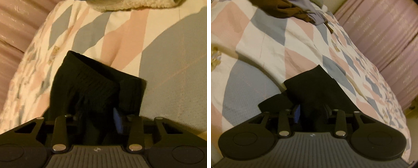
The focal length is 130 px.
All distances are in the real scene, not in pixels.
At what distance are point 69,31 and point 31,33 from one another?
4.840ft

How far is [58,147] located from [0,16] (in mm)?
1985

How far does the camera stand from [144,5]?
0.193m

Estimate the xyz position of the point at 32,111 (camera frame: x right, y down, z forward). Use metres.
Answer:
(-0.231, 0.093, 0.367)

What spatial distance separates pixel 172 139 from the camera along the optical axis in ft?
0.197

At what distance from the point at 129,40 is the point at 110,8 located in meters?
0.135

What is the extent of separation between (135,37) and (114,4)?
4.59 inches

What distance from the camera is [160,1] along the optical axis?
156 millimetres

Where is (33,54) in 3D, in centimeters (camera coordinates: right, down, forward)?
(-50.6, -21.3, 82.0)

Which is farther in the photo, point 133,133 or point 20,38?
point 20,38

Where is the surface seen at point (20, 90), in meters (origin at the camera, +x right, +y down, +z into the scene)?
(-0.533, 0.045, 0.699)

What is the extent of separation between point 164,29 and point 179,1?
2.82 inches

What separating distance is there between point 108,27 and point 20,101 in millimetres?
614

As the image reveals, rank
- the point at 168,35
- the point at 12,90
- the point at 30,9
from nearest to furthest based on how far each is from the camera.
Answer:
1. the point at 168,35
2. the point at 12,90
3. the point at 30,9

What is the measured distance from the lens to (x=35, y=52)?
80.4cm

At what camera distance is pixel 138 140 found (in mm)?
64

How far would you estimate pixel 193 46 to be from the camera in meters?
0.109

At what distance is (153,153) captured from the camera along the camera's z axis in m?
0.052

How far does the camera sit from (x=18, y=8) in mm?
1248

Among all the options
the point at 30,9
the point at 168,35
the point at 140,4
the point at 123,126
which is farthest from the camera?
the point at 30,9

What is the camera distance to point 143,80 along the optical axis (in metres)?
0.142

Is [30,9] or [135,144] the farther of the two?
[30,9]

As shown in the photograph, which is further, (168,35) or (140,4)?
(140,4)
